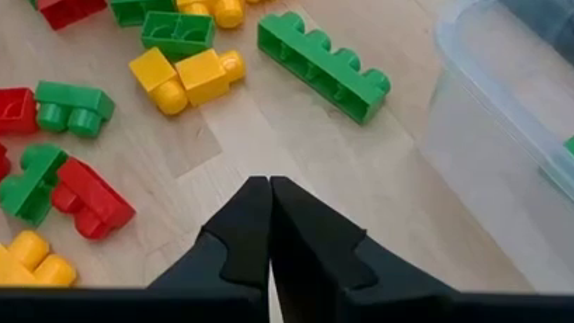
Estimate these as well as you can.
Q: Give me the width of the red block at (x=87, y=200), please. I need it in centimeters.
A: Approximately 3.8 cm
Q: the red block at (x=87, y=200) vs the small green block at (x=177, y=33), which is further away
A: The small green block
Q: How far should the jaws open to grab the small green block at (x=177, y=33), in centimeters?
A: Approximately 4.2 cm
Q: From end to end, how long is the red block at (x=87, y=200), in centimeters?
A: Approximately 6.6 cm
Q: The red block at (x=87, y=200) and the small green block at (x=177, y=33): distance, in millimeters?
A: Approximately 167 mm
